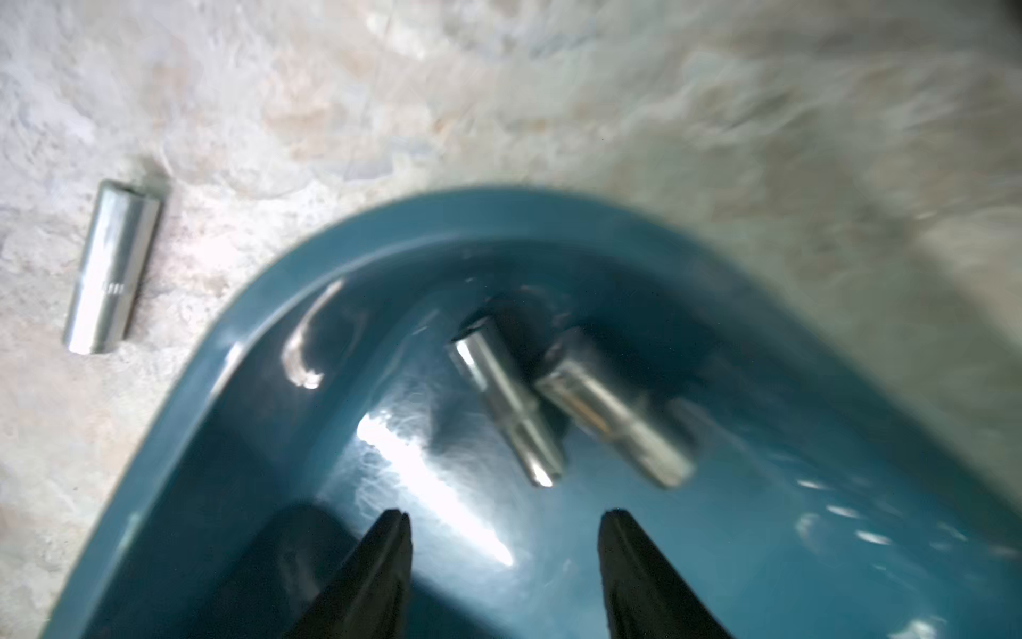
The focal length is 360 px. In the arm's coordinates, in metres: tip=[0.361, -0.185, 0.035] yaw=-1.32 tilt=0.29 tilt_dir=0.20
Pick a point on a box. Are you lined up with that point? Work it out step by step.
Box: at (469, 575)
Spot straight below the gripper: (504, 470)
Error right in the image ≈ -0.013 m
Error up in the image ≈ -0.039 m
Image right, in the arm's axes = (cos(yaw), sin(yaw)) = (cos(-1.32), sin(-1.32)) = (0.248, -0.969)
Image up, in the arm's axes = (-sin(yaw), cos(yaw)) = (0.969, 0.248)
Move = error right × image right + error up × image up = -0.013 × (0.248, -0.969) + (-0.039) × (0.969, 0.248) = (-0.041, 0.003) m
Goal = tip + move = (0.361, -0.185) + (-0.041, 0.003) = (0.320, -0.182) m
Length of the move = √((-0.041)² + 0.003²) = 0.041 m
Lined up (within 0.02 m)? 0.041 ≥ 0.02, so no
